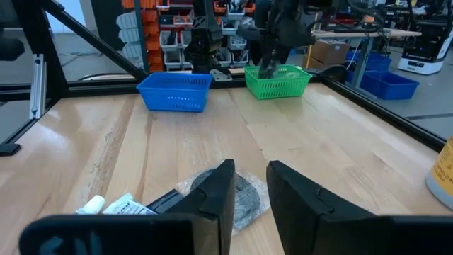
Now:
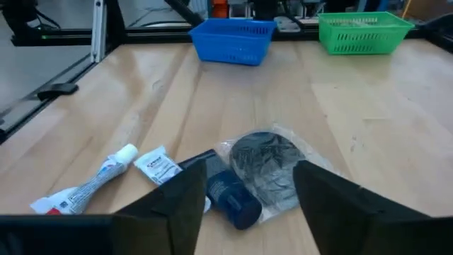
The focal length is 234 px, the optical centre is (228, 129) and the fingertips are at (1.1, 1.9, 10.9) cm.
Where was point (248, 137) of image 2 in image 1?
[203, 174]
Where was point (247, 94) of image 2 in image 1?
[196, 137]
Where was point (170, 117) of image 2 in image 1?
[129, 165]
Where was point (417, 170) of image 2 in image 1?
[328, 182]
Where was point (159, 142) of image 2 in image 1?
[124, 190]
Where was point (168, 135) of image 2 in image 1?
[132, 182]
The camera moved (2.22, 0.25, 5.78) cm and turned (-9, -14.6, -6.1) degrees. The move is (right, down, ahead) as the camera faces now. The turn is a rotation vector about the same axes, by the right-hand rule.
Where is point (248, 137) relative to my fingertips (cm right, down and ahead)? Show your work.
Match in image 1: (203, 174)
Lens distortion: small
With the camera's turn undone = (203, 174) rotated by (9, 14.6, 6.1) degrees = (260, 137)
Parallax in x = 260 - 248 = 12 px
Pixels from centre = 260 - 228 = 32 px
Depth = (focal length * move right - pixels from centre * move ahead) / parallax = (234 * 2.22 - 32 * 5.78) / 12 = (519.48 - 184.96) / 12 = 334.52 / 12 = 27.9 cm
Right of the camera = (x - centre x) * depth / focal length = (248 - 228) * 27.9 / 234 = 2.4 cm
Down from the camera = (y - centre y) * depth / focal length = (137 - 129) * 27.9 / 234 = 1.0 cm
From the fingertips = (right, down, depth) - fingertips = (2.4, 1.0, 27.9) - (1.1, 1.9, 10.9) = (1.3, -0.9, 17.0) cm
Between the fingers? no
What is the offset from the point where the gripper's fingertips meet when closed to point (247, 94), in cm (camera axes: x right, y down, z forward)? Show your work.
Match in image 1: (196, 137)
Lens distortion: small
With the camera's turn undone = (196, 137) rotated by (9, 14.6, 6.1) degrees = (257, 100)
Parallax in x = 257 - 247 = 10 px
Pixels from centre = 257 - 228 = 29 px
Depth = (focal length * move right - pixels from centre * move ahead) / parallax = (234 * 2.22 - 29 * 5.78) / 10 = (519.48 - 167.62) / 10 = 351.86 / 10 = 35.2 cm
Right of the camera = (x - centre x) * depth / focal length = (247 - 228) * 35.2 / 234 = 2.9 cm
Down from the camera = (y - centre y) * depth / focal length = (94 - 129) * 35.2 / 234 = -5.3 cm
From the fingertips = (right, down, depth) - fingertips = (2.9, -5.3, 35.2) - (1.1, 1.9, 10.9) = (1.8, -7.2, 24.3) cm
Between the fingers? no
